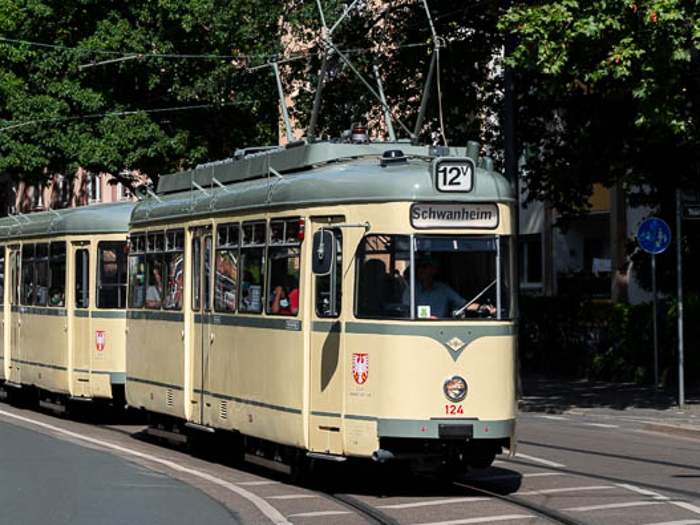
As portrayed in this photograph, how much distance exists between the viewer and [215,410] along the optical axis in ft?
65.0

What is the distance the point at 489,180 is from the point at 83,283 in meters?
10.8

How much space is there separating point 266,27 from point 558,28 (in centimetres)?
1623

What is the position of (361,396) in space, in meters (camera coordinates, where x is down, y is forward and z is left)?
(1.23, 16.53, -0.11)

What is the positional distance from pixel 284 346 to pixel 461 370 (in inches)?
82.3

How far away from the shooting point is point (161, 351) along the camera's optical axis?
22.0 m

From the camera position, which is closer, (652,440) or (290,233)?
(290,233)

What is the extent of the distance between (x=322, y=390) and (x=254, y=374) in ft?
5.40

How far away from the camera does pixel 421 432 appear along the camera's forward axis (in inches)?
641

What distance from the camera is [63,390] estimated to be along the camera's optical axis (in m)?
27.0

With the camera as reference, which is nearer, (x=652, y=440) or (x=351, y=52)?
(x=652, y=440)

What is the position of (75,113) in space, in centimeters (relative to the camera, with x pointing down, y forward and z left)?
(-401, 4785, 742)

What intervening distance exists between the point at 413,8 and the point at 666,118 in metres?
9.60

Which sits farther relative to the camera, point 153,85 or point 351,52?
point 153,85

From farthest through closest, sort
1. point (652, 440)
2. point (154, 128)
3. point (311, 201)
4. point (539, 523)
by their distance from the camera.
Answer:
point (154, 128) > point (652, 440) > point (311, 201) > point (539, 523)

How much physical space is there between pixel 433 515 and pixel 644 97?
11.0 m

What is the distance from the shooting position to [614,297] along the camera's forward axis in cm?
4295

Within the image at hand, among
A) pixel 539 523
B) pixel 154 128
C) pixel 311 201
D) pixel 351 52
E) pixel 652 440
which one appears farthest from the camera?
pixel 154 128

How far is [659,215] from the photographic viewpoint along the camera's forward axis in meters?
33.5

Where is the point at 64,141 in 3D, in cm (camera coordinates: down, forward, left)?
(-322, 4734, 763)

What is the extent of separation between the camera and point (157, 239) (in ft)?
73.7

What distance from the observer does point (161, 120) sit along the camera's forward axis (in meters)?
48.5

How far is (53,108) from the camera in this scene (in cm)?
4729
